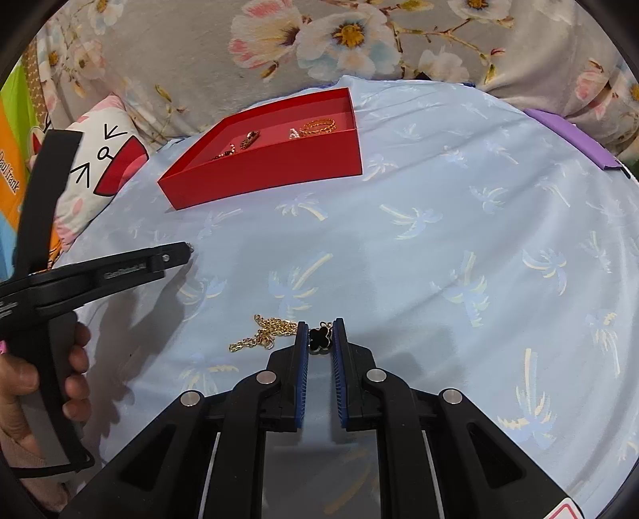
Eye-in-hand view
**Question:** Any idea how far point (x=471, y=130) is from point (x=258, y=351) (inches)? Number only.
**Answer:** 15.3

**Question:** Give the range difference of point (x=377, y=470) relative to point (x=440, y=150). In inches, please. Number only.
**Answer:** -6.3

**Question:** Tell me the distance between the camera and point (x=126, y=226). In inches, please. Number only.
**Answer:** 12.0

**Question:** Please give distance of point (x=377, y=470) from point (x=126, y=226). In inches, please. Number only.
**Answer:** 17.1

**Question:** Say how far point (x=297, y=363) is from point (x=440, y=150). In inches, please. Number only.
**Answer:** 10.8

